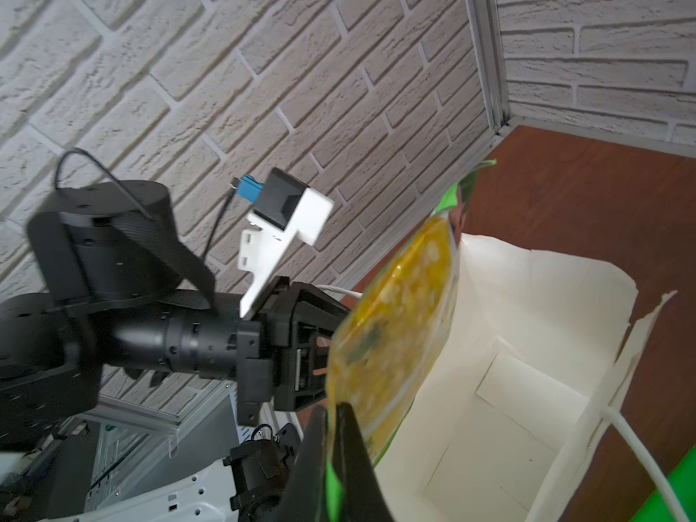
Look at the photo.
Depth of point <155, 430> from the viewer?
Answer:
64.6 cm
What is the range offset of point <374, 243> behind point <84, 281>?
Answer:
54.5 cm
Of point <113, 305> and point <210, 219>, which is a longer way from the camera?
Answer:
Point <210, 219>
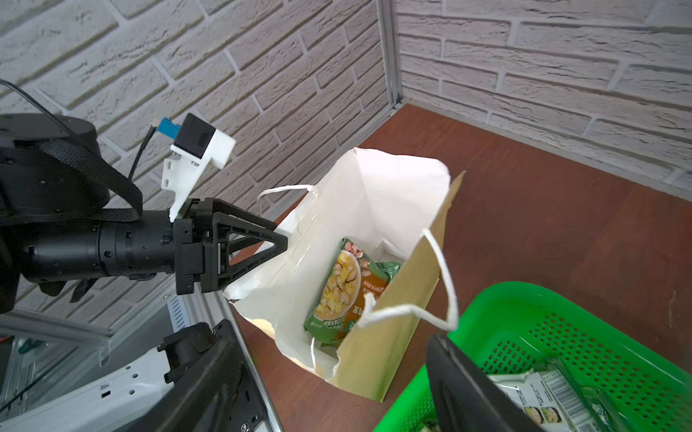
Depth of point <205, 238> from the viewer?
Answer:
23.5 cm
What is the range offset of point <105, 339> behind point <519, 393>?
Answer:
29.6 cm
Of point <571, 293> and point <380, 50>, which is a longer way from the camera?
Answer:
Point <380, 50>
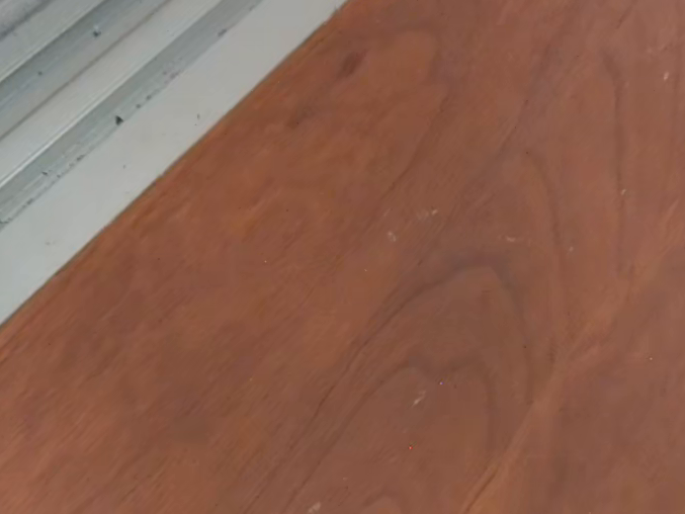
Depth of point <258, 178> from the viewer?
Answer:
21.1 cm
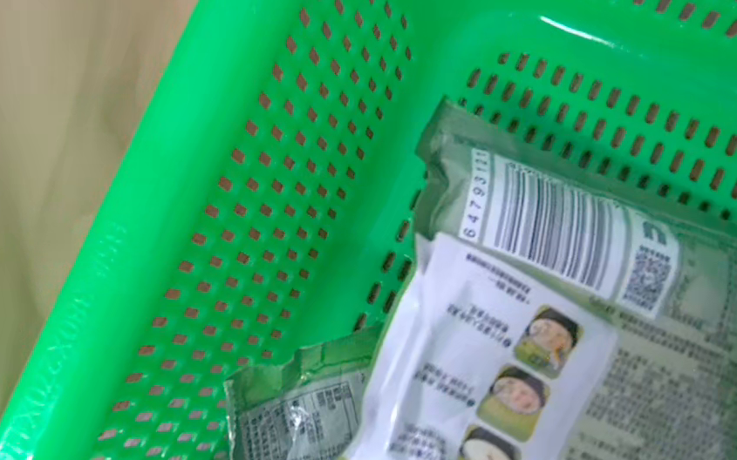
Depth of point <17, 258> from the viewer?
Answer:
17.2 cm
